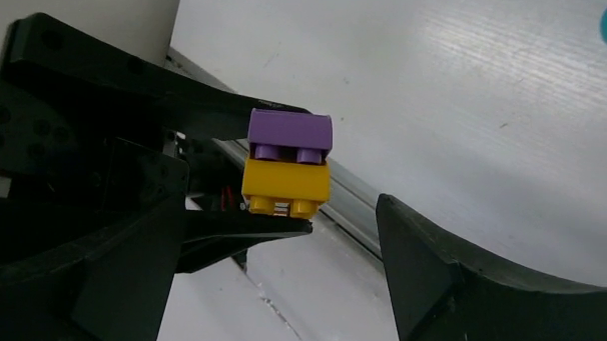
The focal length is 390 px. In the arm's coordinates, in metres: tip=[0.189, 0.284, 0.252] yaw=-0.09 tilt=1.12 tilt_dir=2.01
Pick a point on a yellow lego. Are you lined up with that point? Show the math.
Yellow lego: pixel (276, 187)
Spot straight below the gripper: (504, 181)
Gap right in the picture ≈ 0.001 m
Gap up in the picture ≈ 0.006 m
Picture right, in the arm's axes = (cos(yaw), sin(yaw)) = (cos(-0.09), sin(-0.09)) = (0.996, -0.090)
Picture up, in the arm's axes = (-sin(yaw), cos(yaw)) = (0.090, 0.996)
Move = gap right * picture right + gap up * picture up = 0.001 * (0.996, -0.090) + 0.006 * (0.090, 0.996) = (0.002, 0.006) m
Target = tip + move = (0.189, 0.284) + (0.002, 0.006) = (0.191, 0.290) m
Length of the move = sqrt(0.002^2 + 0.006^2) = 0.006 m
Lined up (within 0.02 m)? 0.006 < 0.02, so yes
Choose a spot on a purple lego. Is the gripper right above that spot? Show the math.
Purple lego: pixel (296, 137)
Spot straight below the gripper: (504, 181)
Gap right in the picture ≈ 0.004 m
Gap up in the picture ≈ 0.025 m
Picture right, in the arm's axes = (cos(yaw), sin(yaw)) = (cos(-0.09), sin(-0.09)) = (0.996, -0.090)
Picture up, in the arm's axes = (-sin(yaw), cos(yaw)) = (0.090, 0.996)
Move = gap right * picture right + gap up * picture up = 0.004 * (0.996, -0.090) + 0.025 * (0.090, 0.996) = (0.006, 0.025) m
Target = tip + move = (0.189, 0.284) + (0.006, 0.025) = (0.195, 0.309) m
Length of the move = sqrt(0.006^2 + 0.025^2) = 0.026 m
Lined up (within 0.02 m)? 0.026 >= 0.02, so no
